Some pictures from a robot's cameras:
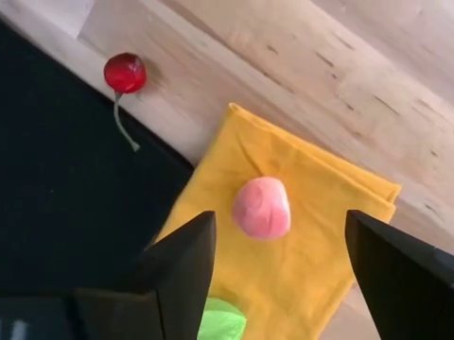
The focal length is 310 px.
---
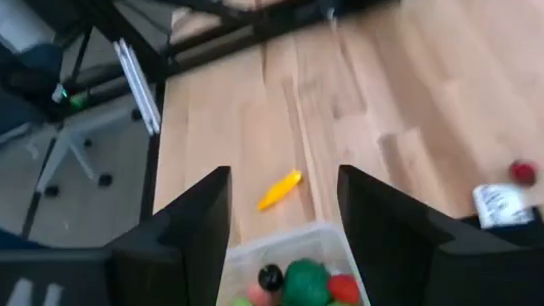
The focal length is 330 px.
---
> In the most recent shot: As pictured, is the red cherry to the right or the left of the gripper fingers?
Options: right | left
right
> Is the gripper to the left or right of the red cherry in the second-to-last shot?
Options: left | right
right
